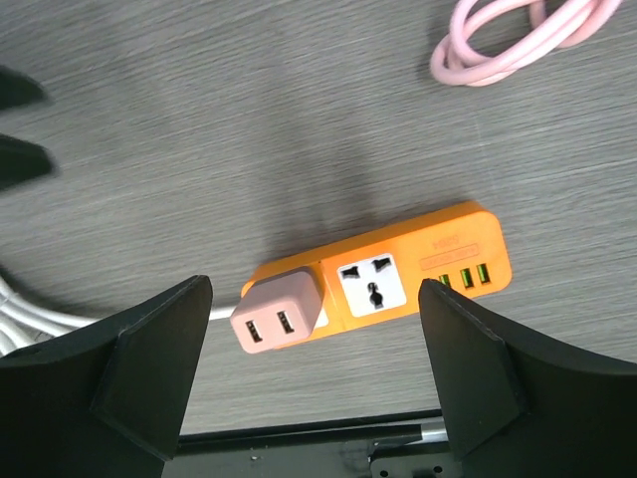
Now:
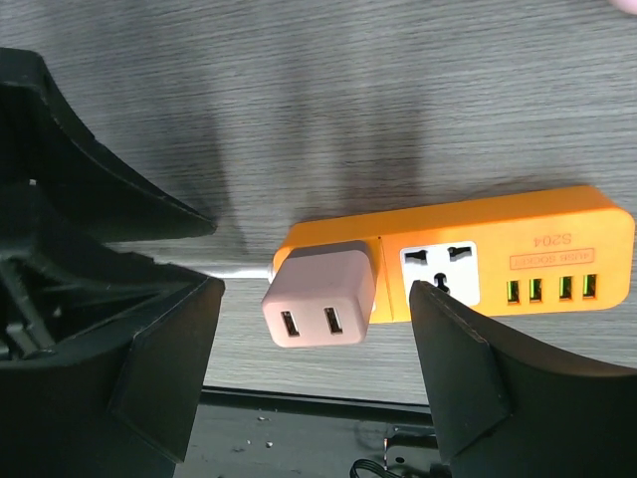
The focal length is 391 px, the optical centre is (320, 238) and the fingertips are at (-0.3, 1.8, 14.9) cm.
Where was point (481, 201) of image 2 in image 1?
[395, 225]
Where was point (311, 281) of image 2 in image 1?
[267, 296]
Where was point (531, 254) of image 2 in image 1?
[434, 255]
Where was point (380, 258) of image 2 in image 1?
[323, 278]
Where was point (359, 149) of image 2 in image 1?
[297, 200]
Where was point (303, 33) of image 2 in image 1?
[243, 123]
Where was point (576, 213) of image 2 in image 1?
[457, 219]
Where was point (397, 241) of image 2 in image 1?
[334, 262]
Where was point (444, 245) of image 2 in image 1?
[369, 259]
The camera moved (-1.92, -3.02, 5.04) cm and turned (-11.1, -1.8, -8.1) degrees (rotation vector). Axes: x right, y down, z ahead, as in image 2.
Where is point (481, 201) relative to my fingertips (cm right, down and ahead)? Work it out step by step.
Match in image 1: (395, 225)
Lens distortion: small
Without the rotation = (395, 225) rotated by (11.1, 1.8, 8.1) degrees = (416, 160)
Shift in x = 416 - 481 = -65 px
Pixels from centre = 416 - 320 = 96 px
Depth = (focal length * move right - pixels from centre * move ahead) / shift = (391 * (-1.92) - 96 * 5.04) / (-65) = (-750.72 - 483.84) / (-65) = -1234.56 / (-65) = 19.0 cm
Right of the camera = (x - centre x) * depth / focal length = (481 - 320) * 19.0 / 391 = 7.8 cm
Down from the camera = (y - centre y) * depth / focal length = (201 - 238) * 19.0 / 391 = -1.8 cm
Offset = (right, down, depth) - fingertips = (7.8, -1.8, 19.0) - (-0.3, 1.8, 14.9) = (8.1, -3.6, 4.1) cm
Between the fingers? no
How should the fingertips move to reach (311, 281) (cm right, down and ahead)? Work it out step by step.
Match in image 1: (267, 296)
Lens distortion: small
Without the rotation = (267, 296) rotated by (11.1, 1.8, 8.1) degrees = (278, 213)
Shift in y = 213 - 281 = -68 px
Pixels from centre = 213 - 238 = -25 px
Depth = (focal length * move down - pixels from centre * move ahead) / shift = (391 * (-3.02) - (-25) * 5.04) / (-68) = (-1180.82 - (-126)) / (-68) = -1054.82 / (-68) = 15.5 cm
Right of the camera = (x - centre x) * depth / focal length = (311 - 320) * 15.5 / 391 = -0.4 cm
Down from the camera = (y - centre y) * depth / focal length = (281 - 238) * 15.5 / 391 = 1.7 cm
Offset = (right, down, depth) - fingertips = (-0.4, 1.7, 15.5) - (-0.3, 1.8, 14.9) = (-0.1, -0.1, 0.6) cm
Between the fingers? yes
